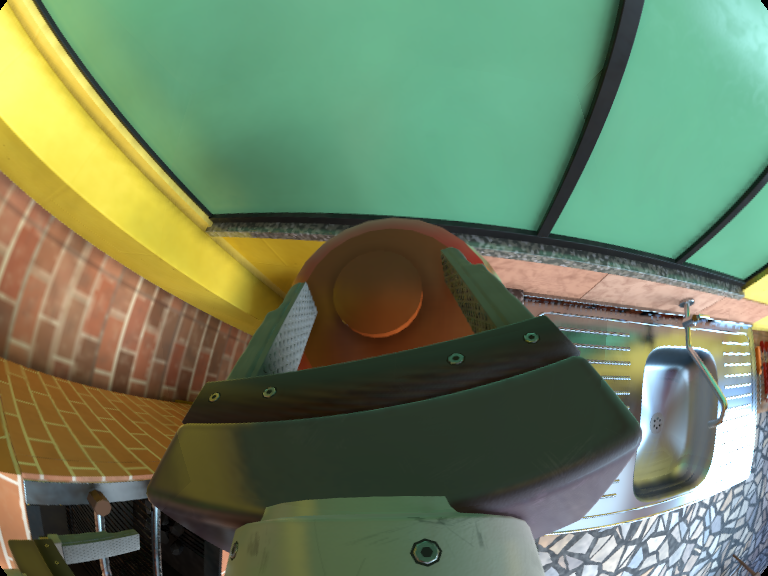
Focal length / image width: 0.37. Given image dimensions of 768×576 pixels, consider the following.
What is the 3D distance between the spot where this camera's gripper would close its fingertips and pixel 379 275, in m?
0.012

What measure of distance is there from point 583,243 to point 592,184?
0.513 ft

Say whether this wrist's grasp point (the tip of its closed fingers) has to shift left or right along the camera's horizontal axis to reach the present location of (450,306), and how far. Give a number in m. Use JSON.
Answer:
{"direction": "right", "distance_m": 0.051}

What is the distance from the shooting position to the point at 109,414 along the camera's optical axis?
0.490 meters

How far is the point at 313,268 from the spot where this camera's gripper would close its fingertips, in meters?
0.068

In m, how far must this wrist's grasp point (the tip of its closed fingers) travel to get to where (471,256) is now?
0.082

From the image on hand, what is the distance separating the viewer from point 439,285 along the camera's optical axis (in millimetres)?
200

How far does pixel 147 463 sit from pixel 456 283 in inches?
27.80

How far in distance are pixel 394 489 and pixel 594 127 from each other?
406mm

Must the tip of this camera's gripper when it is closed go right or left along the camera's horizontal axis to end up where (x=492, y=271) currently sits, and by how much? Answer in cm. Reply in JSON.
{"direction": "right", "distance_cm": 10.5}

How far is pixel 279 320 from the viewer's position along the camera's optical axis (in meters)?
0.138

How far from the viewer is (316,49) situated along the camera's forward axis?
9.78 inches

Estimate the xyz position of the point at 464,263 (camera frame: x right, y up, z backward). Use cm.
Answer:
(4.3, 1.3, -14.7)

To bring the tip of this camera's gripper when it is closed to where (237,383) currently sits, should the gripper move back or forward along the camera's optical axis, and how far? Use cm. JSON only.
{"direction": "back", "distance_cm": 10.9}

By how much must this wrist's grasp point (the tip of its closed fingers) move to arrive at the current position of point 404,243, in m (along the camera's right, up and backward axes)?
(0.021, 0.031, -0.034)

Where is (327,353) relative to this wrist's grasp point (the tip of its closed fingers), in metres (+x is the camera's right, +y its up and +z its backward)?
(-0.034, -0.050, -0.009)

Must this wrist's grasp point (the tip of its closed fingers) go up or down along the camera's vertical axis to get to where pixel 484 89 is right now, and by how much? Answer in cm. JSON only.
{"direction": "up", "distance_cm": 23.0}

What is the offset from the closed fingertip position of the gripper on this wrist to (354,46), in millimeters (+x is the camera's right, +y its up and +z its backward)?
(-28, 271, -57)

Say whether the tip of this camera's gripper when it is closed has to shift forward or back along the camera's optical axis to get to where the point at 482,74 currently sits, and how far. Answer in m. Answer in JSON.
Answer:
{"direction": "forward", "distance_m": 0.062}

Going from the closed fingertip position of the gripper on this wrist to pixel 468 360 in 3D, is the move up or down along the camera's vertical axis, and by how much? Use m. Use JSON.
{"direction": "down", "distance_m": 0.021}
